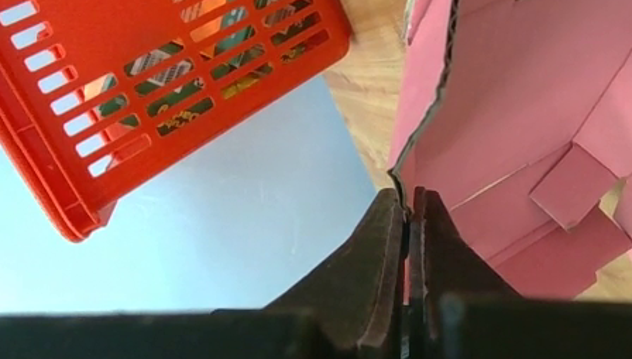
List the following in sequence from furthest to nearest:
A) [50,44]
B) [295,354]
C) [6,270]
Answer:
[6,270] > [50,44] > [295,354]

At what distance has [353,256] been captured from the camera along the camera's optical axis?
0.100 metres

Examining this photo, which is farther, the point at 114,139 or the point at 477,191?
the point at 114,139

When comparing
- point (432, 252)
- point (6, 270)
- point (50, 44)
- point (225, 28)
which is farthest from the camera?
point (6, 270)

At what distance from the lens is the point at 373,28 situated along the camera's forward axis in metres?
0.413

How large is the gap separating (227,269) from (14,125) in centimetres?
40.5

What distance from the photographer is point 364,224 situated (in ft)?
0.383

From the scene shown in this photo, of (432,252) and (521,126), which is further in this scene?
(521,126)

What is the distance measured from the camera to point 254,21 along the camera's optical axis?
44.0cm

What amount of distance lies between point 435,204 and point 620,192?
11.4 cm

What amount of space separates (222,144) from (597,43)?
0.617 metres

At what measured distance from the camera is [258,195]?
29.86 inches

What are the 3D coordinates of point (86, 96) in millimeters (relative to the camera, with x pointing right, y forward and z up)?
(-151, 428, 56)

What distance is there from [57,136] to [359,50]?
22.2 cm

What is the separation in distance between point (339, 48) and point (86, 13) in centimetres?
17.5

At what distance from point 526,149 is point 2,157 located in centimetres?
65.4

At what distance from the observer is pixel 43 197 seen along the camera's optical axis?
41.4 centimetres

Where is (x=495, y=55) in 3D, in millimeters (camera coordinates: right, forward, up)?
(39, 127, 27)

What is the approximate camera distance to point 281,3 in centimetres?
44.2

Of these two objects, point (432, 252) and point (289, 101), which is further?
point (289, 101)

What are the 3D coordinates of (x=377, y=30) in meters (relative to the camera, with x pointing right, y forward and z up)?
(0.042, 0.406, 0.102)

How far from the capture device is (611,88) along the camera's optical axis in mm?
179

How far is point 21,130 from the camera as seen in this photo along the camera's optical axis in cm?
40.1
